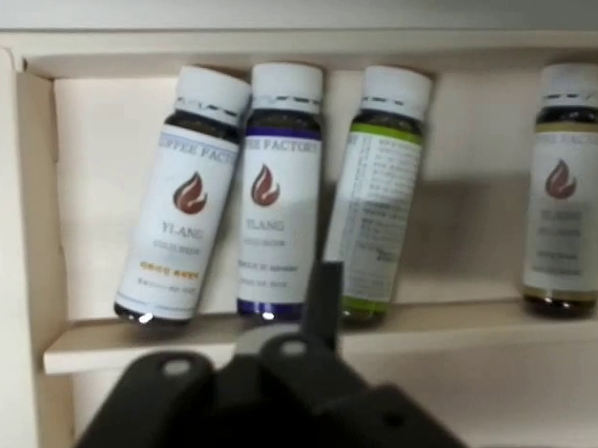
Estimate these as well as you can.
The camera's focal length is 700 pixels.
1. What's the minimum gripper opening that fits around the bottle seen at (200, 133) in centimetres?
2.3 cm
2. From the camera, how far is the bottle seen at (200, 133)?
[A] 10.6 cm
[B] 20.7 cm
[C] 29.0 cm
[D] 14.8 cm
[B] 20.7 cm
3. The bottle seen at (200, 133) — how long is it?
[A] 7.9 cm
[B] 13.3 cm
[C] 2.8 cm
[D] 4.7 cm
[A] 7.9 cm
